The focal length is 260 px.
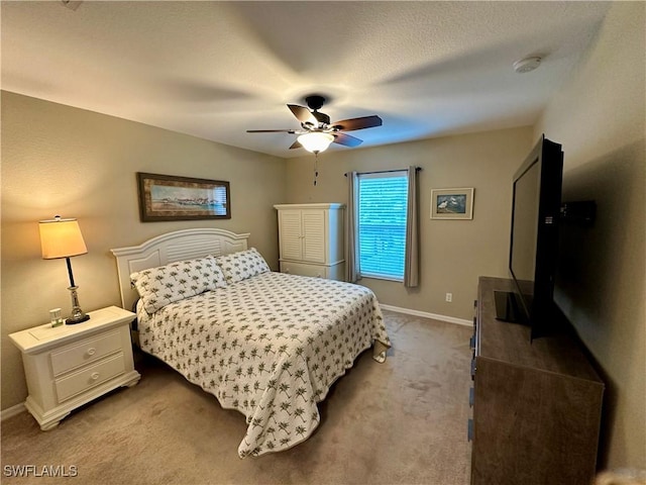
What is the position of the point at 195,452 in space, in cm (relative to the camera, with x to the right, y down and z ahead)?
(-82, 134, 169)

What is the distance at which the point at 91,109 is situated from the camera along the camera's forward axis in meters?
2.35

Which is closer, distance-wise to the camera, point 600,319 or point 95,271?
point 600,319

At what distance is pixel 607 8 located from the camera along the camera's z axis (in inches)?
46.9

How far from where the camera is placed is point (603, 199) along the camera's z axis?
1206mm

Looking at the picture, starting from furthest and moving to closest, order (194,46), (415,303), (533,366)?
(415,303)
(194,46)
(533,366)

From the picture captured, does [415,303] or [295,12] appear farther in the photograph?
[415,303]

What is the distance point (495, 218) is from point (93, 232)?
166 inches

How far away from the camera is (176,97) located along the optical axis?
2.10 m

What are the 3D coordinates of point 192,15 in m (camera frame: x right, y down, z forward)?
(-0.61, -1.05, 1.22)

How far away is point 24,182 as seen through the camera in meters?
2.04

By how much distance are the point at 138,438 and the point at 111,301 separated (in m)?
1.34

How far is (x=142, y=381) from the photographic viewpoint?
2.41 m

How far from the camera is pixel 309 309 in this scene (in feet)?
7.36

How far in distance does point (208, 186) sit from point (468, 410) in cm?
352

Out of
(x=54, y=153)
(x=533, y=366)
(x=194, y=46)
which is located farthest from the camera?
(x=54, y=153)

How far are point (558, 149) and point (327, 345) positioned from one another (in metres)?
1.77

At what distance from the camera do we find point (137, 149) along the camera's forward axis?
8.89 feet

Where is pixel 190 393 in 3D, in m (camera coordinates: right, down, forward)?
(-1.13, 1.28, 2.25)

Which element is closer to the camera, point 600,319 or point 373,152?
point 600,319

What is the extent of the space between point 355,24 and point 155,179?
8.33 ft

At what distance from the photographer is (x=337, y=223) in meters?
4.05

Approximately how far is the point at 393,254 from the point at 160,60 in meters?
3.33
